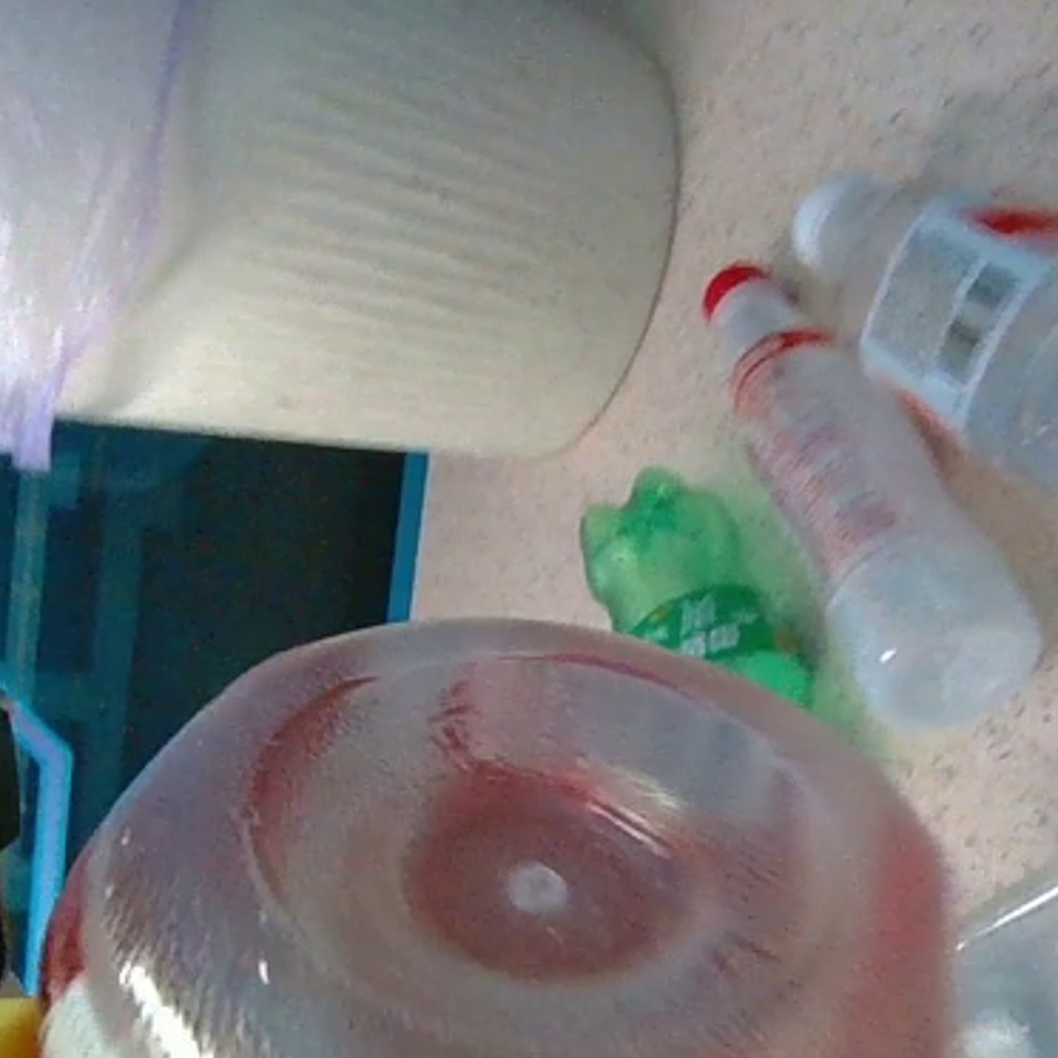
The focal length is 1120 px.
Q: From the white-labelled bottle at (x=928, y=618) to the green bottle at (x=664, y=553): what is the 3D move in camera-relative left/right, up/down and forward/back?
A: left by 0.059 metres; up by 0.027 metres; forward by 0.122 metres
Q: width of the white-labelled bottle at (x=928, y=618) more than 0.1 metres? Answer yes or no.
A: no
